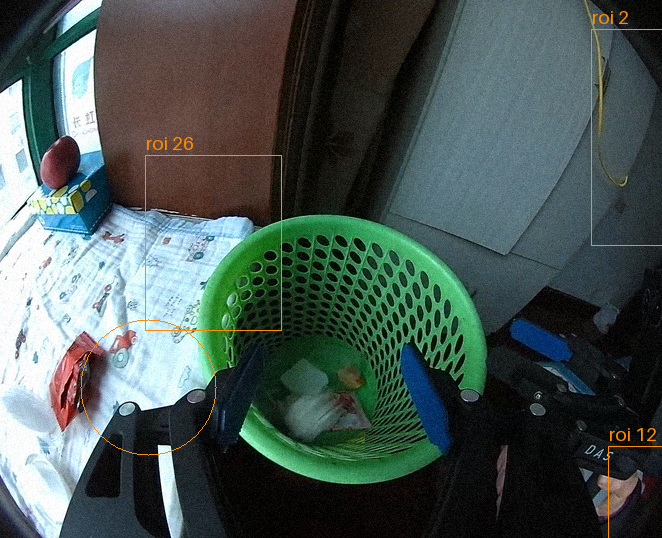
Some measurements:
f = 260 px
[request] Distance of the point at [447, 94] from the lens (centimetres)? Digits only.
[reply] 32.8
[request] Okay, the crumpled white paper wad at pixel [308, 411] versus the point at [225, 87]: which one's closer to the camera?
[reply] point at [225, 87]
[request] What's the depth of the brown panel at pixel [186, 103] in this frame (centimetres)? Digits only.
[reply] 20.1
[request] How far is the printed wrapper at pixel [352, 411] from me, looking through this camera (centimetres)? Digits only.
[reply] 34.3
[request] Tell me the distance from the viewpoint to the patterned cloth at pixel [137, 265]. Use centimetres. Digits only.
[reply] 25.5
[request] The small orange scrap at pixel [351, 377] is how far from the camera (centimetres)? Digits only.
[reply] 40.0
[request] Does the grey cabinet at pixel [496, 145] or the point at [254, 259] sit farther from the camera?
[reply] grey cabinet at pixel [496, 145]
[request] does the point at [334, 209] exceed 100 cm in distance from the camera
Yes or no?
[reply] No.
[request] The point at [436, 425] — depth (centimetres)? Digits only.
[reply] 7.0
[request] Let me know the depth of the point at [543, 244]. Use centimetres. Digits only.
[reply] 54.1
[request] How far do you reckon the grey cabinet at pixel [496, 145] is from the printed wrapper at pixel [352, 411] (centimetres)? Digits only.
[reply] 55.3
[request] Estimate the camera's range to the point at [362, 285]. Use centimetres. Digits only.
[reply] 35.3
